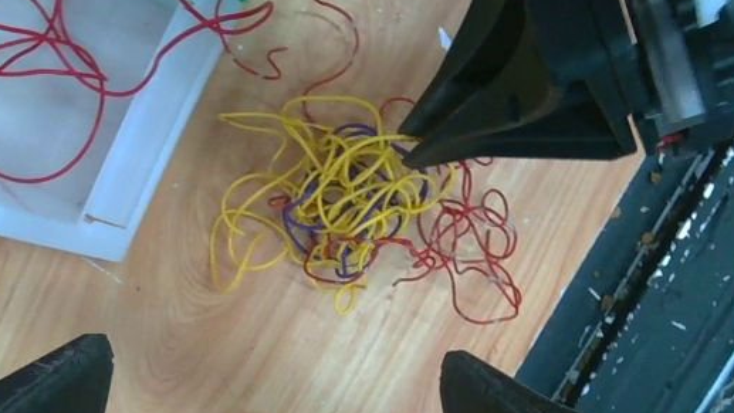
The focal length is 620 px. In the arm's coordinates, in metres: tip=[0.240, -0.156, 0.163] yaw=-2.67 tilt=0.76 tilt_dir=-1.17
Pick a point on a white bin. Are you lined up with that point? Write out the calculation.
White bin: at (16, 119)
Spot straight below the gripper: (257, 279)
Error right in the image ≈ -0.110 m
Error up in the image ≈ 0.073 m
Image right, in the arm's axes = (cos(yaw), sin(yaw)) = (cos(-2.67), sin(-2.67)) = (-0.891, -0.454)
Image up, in the arm's axes = (-sin(yaw), cos(yaw)) = (0.454, -0.891)
Move = error right * image right + error up * image up = -0.110 * (-0.891, -0.454) + 0.073 * (0.454, -0.891) = (0.131, -0.015) m
Target = tip + move = (0.240, -0.156) + (0.131, -0.015) = (0.371, -0.171) m
Distance to move = sqrt(0.131^2 + (-0.015)^2) = 0.132 m
Lined up (within 0.02 m)? 0.132 >= 0.02, so no
